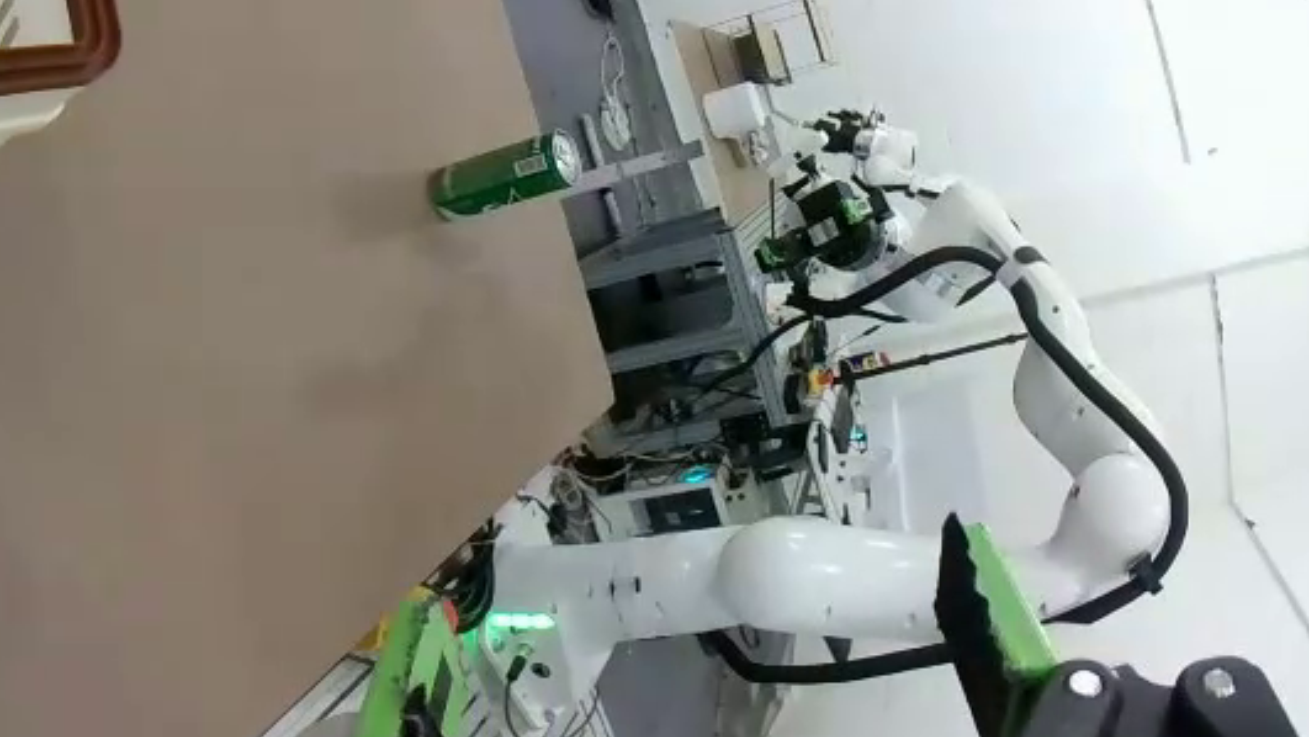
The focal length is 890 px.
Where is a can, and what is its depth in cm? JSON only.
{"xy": [509, 176], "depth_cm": 75.9}
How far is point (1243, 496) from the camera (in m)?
4.074
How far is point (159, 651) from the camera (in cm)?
43.4
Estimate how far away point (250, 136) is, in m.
0.584
